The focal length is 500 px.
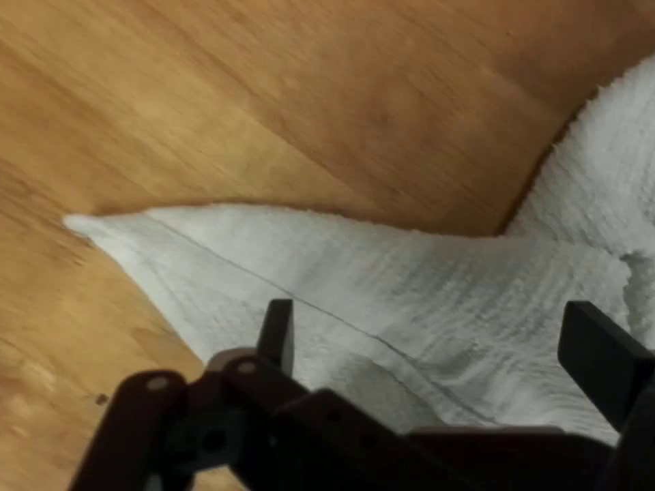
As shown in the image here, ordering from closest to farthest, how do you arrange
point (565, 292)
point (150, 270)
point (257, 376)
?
point (257, 376) < point (565, 292) < point (150, 270)

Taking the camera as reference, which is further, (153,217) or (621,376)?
(153,217)

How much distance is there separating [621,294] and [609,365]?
8.2 centimetres

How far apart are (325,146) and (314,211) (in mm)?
28

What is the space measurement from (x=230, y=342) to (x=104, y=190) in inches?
3.40

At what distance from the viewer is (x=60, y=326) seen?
9.06 inches

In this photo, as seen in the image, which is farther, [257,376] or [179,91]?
[179,91]

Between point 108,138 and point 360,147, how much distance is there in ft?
0.35

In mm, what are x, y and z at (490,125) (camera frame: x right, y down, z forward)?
(71, -52, 216)

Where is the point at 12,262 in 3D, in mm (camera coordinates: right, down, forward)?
(-139, 8, 224)

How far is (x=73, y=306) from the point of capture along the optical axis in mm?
228

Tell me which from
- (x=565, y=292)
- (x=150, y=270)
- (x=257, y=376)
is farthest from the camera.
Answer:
(x=150, y=270)

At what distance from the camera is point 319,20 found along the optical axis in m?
0.21

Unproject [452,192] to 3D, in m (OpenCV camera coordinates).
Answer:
(0.055, -0.024, 0.222)

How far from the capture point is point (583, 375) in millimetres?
146

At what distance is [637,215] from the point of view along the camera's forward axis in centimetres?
20.2

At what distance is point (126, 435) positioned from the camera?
92 mm

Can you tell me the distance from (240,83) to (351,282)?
9.6 centimetres

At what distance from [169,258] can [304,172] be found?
0.223 feet

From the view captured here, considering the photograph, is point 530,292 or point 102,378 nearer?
point 530,292

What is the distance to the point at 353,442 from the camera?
0.08 m

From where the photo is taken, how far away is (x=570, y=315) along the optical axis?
0.507 ft

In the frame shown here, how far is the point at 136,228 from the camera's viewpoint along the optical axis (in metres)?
0.21
